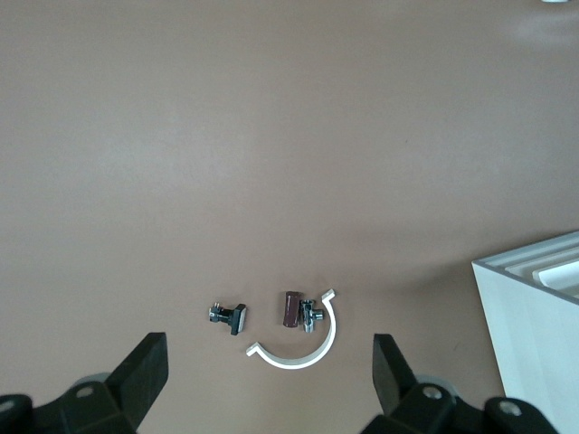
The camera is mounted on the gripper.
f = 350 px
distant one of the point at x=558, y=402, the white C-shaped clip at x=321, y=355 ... the white C-shaped clip at x=321, y=355
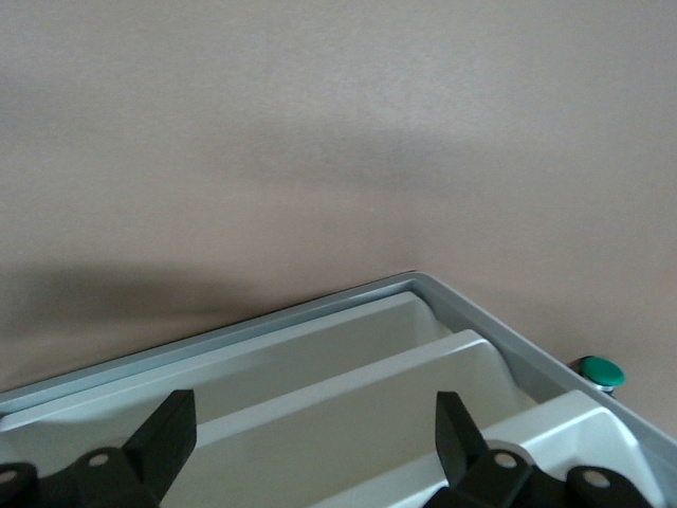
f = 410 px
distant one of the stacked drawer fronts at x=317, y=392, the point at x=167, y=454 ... the stacked drawer fronts at x=317, y=392
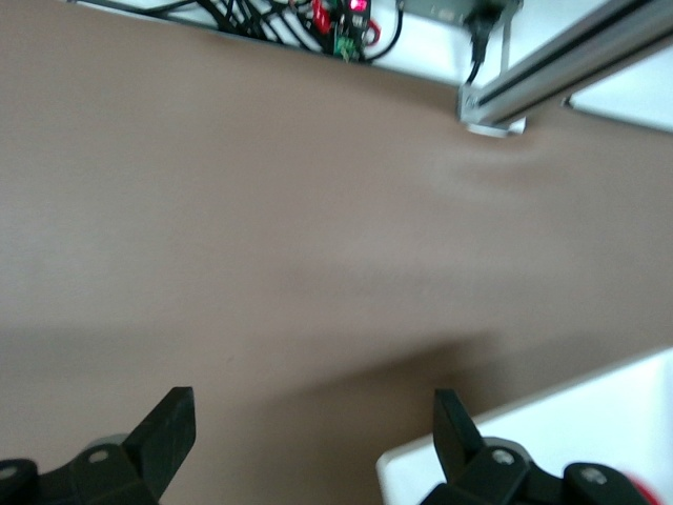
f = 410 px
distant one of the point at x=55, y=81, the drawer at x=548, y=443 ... the point at x=55, y=81
